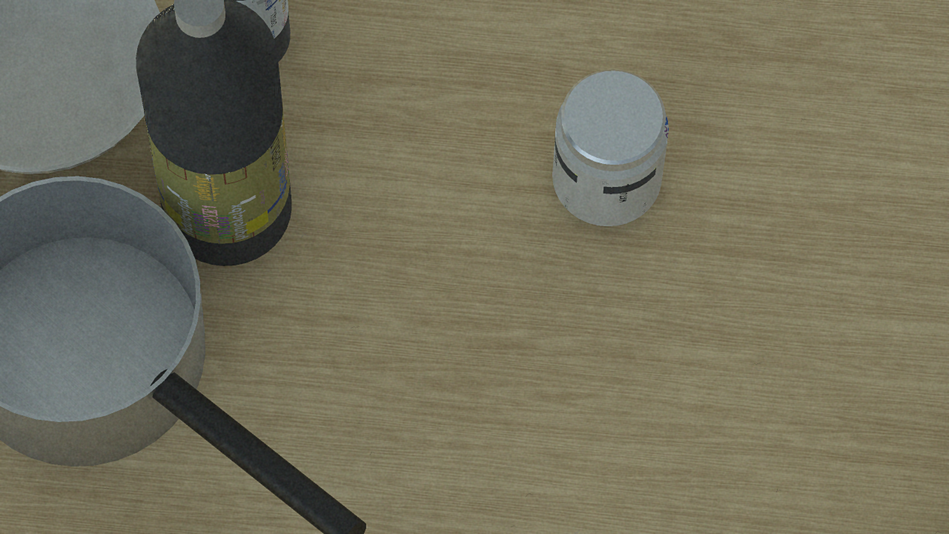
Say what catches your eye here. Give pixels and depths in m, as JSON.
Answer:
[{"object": "bottle", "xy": [216, 127], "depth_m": 2.250}]

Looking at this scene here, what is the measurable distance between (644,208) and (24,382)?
431 millimetres

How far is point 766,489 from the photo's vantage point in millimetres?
2404

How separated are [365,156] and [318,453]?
0.216 metres

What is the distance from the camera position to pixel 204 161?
2297 mm

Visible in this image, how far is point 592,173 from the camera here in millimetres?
2393

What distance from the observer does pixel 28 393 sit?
2.420 meters

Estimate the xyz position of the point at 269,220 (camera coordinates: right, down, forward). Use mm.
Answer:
(-136, -31, 2420)

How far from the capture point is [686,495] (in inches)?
94.55

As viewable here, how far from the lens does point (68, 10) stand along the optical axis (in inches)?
99.05

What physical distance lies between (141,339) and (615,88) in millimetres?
358

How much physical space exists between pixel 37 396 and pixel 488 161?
346mm

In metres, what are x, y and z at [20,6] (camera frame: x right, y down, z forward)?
(-0.313, -0.180, 2.515)

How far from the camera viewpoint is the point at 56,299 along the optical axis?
2445mm

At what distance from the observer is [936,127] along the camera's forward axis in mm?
2502
